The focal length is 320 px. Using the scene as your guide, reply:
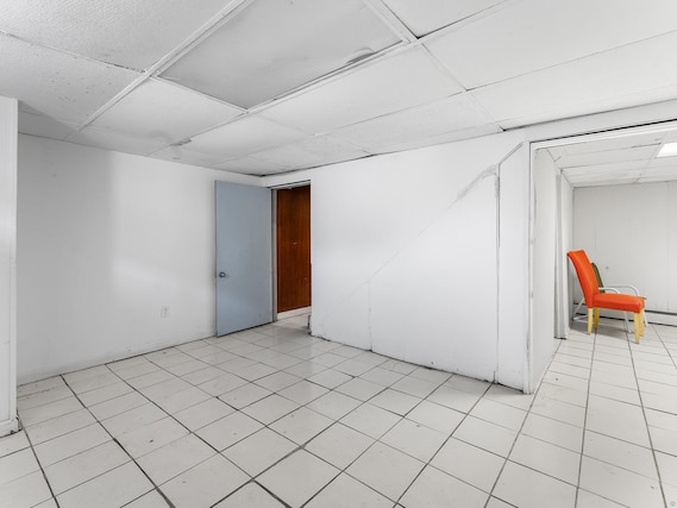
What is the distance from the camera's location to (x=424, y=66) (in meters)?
1.83

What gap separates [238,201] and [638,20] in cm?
446

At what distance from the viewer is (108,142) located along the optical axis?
3.43 metres

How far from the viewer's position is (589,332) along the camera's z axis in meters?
4.50

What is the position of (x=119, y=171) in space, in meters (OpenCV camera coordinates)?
(-2.50, -0.94, 3.84)

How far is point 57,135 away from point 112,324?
2.02 meters

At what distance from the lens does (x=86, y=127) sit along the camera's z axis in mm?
2990

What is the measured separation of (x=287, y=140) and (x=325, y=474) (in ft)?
9.27

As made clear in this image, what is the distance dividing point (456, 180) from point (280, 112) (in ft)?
5.97

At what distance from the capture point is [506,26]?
1.46 m

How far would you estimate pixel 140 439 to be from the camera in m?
2.32

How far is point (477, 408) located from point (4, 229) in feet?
12.6

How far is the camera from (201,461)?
6.80 ft

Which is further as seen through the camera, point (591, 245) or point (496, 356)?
point (591, 245)

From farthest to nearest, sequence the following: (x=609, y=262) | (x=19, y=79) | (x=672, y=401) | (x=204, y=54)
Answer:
(x=609, y=262)
(x=672, y=401)
(x=19, y=79)
(x=204, y=54)

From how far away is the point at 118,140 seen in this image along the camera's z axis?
11.1 feet

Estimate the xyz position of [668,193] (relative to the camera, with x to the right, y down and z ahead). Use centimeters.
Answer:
(522, -96, 489)

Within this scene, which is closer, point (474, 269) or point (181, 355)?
point (474, 269)

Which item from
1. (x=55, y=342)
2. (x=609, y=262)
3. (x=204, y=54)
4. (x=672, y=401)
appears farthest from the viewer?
(x=609, y=262)

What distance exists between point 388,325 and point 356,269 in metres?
0.81

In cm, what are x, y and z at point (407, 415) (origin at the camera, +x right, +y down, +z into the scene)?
(55, 128, 253)

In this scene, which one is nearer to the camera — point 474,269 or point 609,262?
point 474,269

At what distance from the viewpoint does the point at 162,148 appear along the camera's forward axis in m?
3.61
